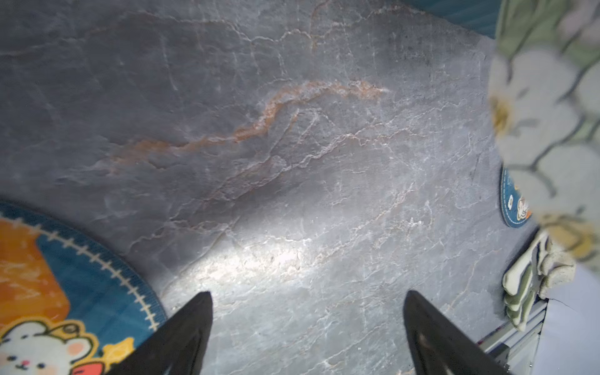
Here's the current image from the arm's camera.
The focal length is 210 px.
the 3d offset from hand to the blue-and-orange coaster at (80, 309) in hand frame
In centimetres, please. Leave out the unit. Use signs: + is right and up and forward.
(-10.0, -0.1, -0.2)
